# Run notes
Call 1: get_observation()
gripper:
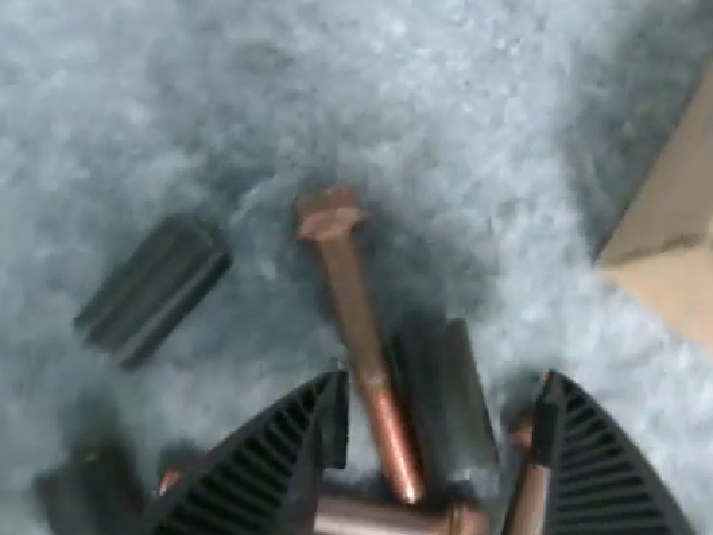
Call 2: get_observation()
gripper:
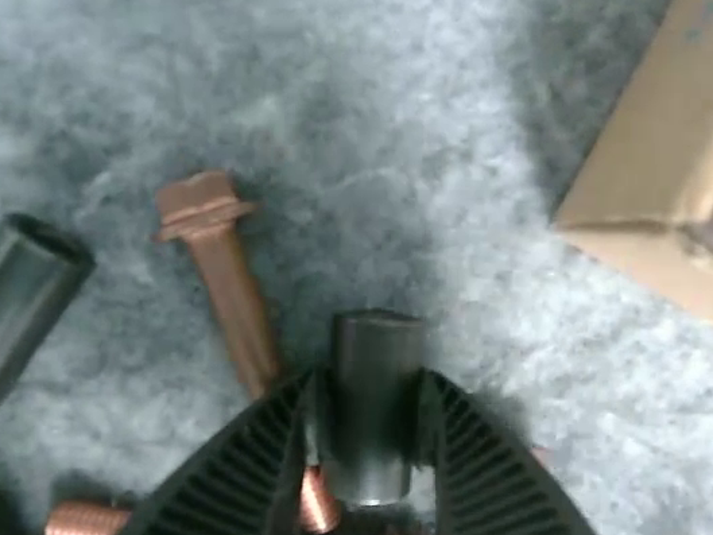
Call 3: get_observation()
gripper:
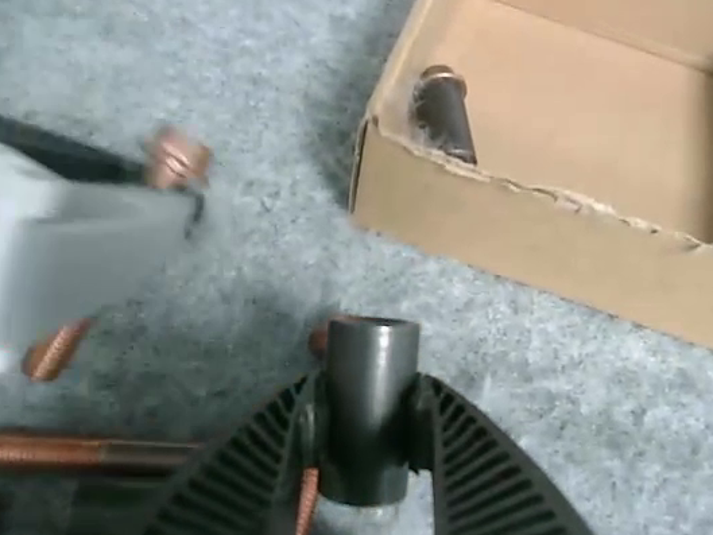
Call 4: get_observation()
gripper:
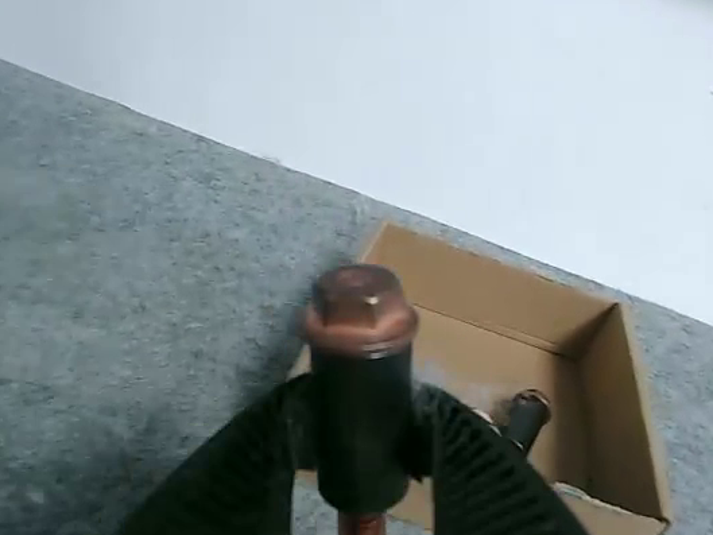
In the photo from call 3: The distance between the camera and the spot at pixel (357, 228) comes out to 0.219 m.
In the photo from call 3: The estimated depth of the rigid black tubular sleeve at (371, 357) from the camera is 0.116 m.
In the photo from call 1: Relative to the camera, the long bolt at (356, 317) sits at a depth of 0.146 m.
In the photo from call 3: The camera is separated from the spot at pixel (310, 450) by 0.115 m.
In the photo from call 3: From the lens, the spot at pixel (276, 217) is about 0.217 m away.
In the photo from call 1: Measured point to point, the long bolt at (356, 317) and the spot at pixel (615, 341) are 0.070 m apart.
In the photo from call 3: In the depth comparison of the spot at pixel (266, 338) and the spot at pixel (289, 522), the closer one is the spot at pixel (289, 522).
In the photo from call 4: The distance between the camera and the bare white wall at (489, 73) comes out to 0.462 m.
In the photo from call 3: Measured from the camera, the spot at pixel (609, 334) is 0.209 m away.
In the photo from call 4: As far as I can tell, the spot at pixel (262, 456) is 0.101 m from the camera.
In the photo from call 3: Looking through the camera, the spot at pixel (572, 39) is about 0.297 m away.
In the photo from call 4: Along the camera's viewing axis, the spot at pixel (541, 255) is 0.515 m out.
